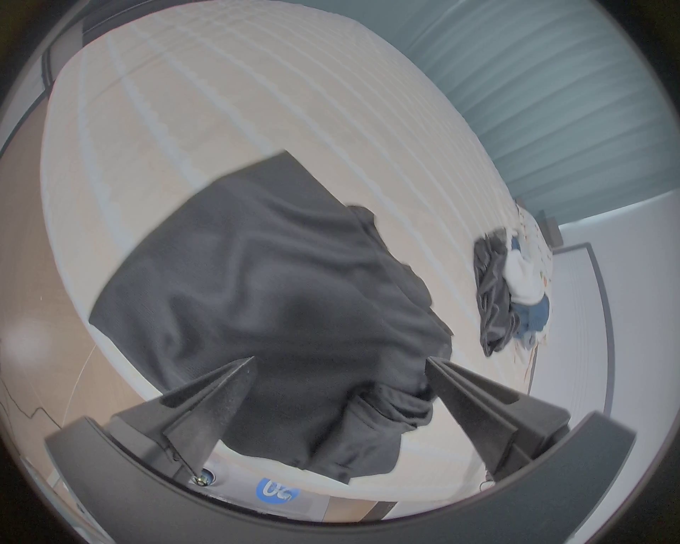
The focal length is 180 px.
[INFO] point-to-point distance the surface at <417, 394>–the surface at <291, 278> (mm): 178
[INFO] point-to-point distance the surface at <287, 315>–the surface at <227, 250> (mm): 60
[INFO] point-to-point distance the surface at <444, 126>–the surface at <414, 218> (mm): 493
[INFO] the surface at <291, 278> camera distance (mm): 130
